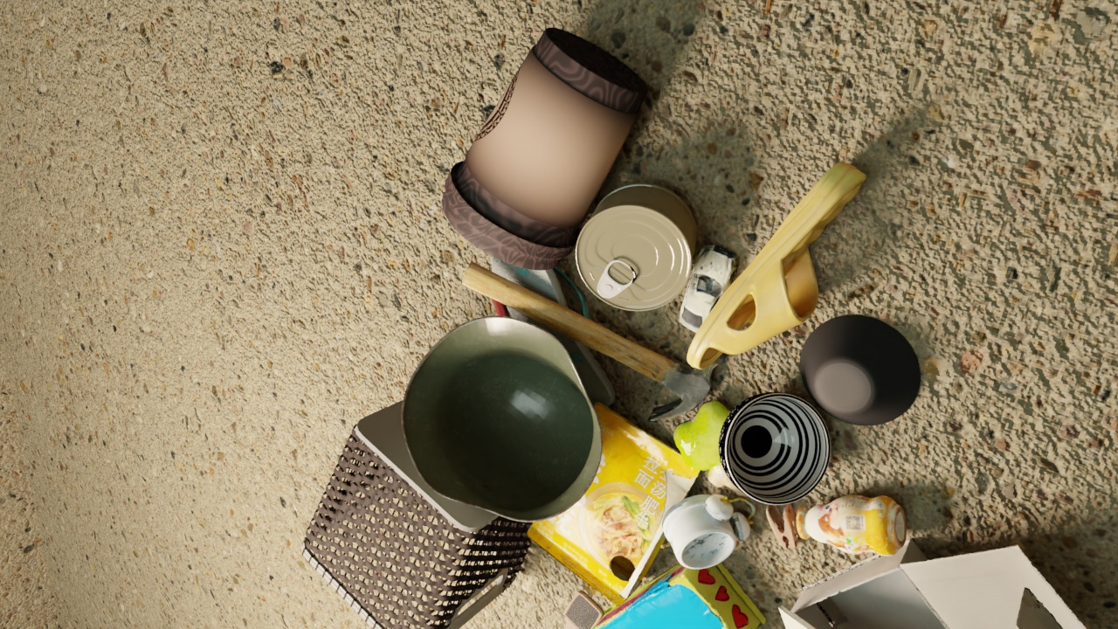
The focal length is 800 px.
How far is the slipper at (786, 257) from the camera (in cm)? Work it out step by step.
Edges: (864, 173), (700, 368)
Real size across the line of sight ≈ 26.0 cm
Size in the image = √((864 − 700)² + (368 − 173)²) = 255 px
Distance from the camera = focal length × real size / size in the image = 800 × 26.0 / 255 = 81.6 cm
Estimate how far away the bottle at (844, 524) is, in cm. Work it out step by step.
Edges: (795, 523), (906, 526)
Real size across the line of sight ≈ 12.1 cm
Size in the image = √((906 − 795)² + (526 − 523)²) = 111 px
Distance from the camera = focal length × real size / size in the image = 800 × 12.1 / 111 = 87.2 cm
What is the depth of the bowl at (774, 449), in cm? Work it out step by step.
Edges: (774, 392), (774, 505)
Real size across the line of sight ≈ 12.5 cm
Size in the image = 505 − 392 = 113 px
Distance from the camera = focal length × real size / size in the image = 800 × 12.5 / 113 = 88.5 cm
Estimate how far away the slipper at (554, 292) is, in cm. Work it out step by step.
Edges: (491, 258), (612, 403)
Real size across the line of sight ≈ 24.7 cm
Size in the image = √((612 − 491)² + (403 − 258)²) = 189 px
Distance from the camera = focal length × real size / size in the image = 800 × 24.7 / 189 = 104.6 cm
